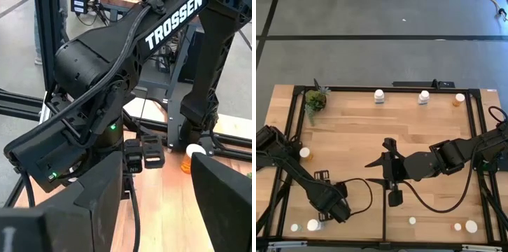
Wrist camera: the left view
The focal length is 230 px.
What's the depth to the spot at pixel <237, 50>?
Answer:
314.8 cm, roughly.
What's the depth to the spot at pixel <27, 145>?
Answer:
23.3 cm, roughly.
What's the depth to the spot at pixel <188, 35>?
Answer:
203.2 cm, roughly.
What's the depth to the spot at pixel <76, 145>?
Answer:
25.1 cm, roughly.
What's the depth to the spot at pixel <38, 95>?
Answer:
207.4 cm, roughly.
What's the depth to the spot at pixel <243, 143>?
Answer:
64.5 cm, roughly.
